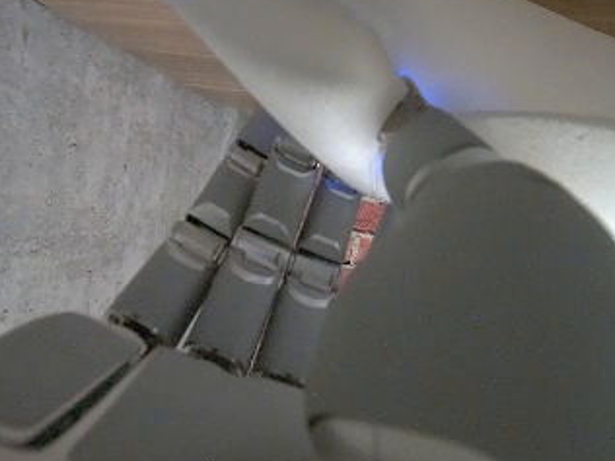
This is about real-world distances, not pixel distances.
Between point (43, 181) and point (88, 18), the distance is 0.192 m.
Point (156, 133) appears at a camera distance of 0.773 m.
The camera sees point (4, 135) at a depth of 0.512 m.
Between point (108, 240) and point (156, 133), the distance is 0.195 m.
